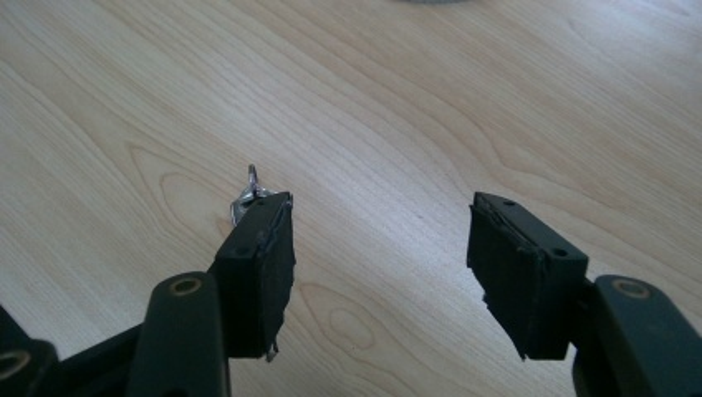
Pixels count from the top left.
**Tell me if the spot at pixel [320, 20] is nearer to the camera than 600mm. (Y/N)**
Y

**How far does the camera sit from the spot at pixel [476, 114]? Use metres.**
0.207m from the camera.

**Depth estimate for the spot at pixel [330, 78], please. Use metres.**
Somewhere near 0.216m.

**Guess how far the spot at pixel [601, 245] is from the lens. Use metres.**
Around 0.183m.

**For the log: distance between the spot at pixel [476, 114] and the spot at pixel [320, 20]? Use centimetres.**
~11.5cm

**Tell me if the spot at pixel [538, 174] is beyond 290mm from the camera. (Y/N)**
N

